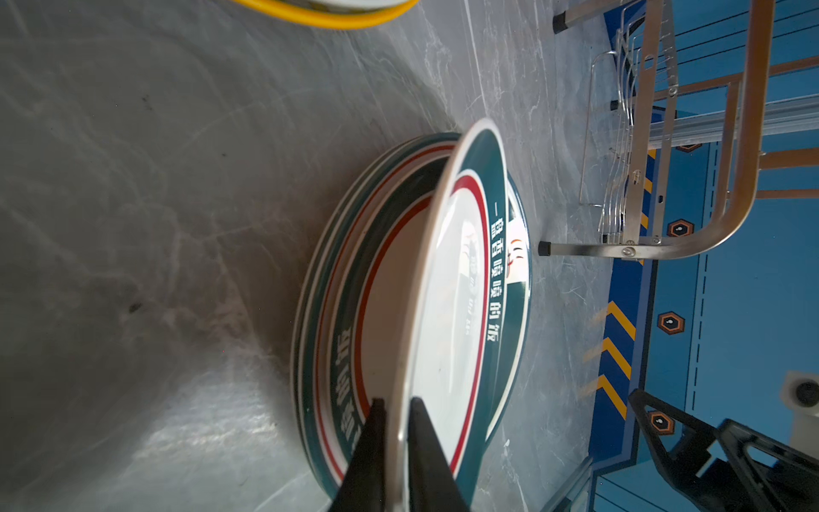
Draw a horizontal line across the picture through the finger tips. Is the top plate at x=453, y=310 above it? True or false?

true

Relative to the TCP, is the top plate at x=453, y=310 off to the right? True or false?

true

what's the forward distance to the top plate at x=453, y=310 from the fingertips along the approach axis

0.072 m

